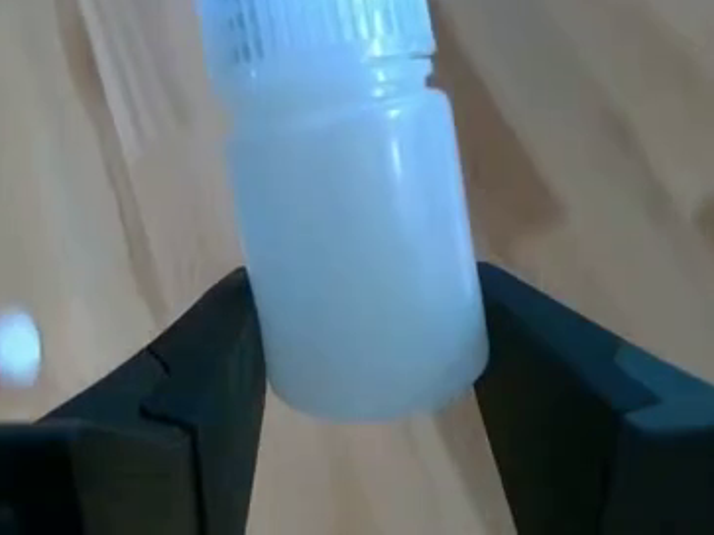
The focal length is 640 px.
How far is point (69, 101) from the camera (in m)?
0.333
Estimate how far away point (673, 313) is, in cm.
24.7
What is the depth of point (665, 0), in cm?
29.8
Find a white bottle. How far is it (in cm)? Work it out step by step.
Location: (347, 181)
Edge pixels: (234, 200), (458, 155)
Apparent size = sqrt((458 - 234)**2 + (200 - 155)**2) = 228 px
True size ~ 3.2 cm
Distance from the camera = focal length * true size / apparent size = 640 * 3.2 / 228 = 9.0 cm
